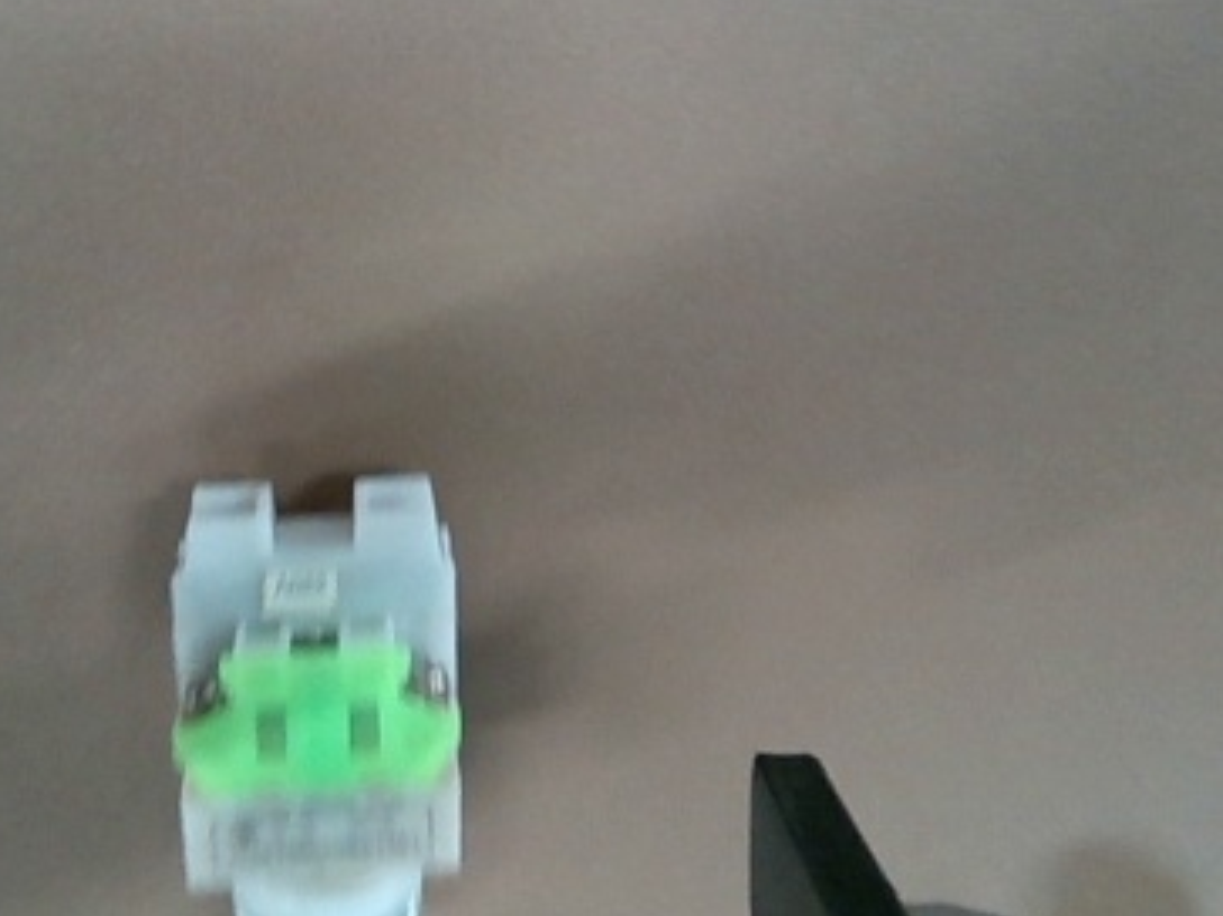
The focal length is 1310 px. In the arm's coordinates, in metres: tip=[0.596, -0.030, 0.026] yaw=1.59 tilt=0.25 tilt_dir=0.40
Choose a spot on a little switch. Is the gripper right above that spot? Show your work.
Little switch: at (315, 772)
Where the gripper would land: (374, 752)
Offset right in the picture ≈ -0.008 m
Offset up in the picture ≈ -0.002 m
Picture right, in the arm's axes = (cos(yaw), sin(yaw)) = (cos(1.59), sin(1.59)) = (-0.019, 1.000)
Picture up, in the arm's axes = (-sin(yaw), cos(yaw)) = (-1.000, -0.019)
Move = offset right × picture right + offset up × picture up = -0.008 × (-0.019, 1.000) + (-0.002) × (-1.000, -0.019) = (0.002, -0.008) m
Target = tip + move = (0.596, -0.030) + (0.002, -0.008) = (0.598, -0.038) m
Length of the move = √(0.002² + (-0.008)²) = 0.008 m
Lined up (within 0.02 m)? 0.008 < 0.02, so yes
